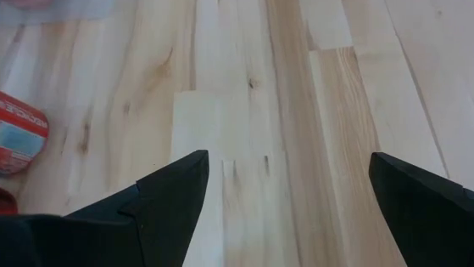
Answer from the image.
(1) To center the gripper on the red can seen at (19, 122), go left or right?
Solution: Left.
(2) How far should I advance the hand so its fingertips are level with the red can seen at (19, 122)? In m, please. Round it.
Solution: 0.11 metres.
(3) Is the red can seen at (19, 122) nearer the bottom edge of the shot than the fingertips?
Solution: No.
